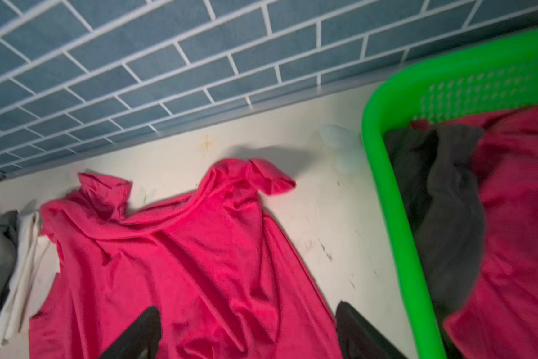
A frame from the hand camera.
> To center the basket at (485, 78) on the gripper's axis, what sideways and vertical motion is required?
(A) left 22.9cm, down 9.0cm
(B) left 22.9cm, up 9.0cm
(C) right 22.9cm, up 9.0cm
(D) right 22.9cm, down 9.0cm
(C)
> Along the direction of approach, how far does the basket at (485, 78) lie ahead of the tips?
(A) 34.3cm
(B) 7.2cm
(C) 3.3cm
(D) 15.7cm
(D)
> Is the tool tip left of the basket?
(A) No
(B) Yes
(B)
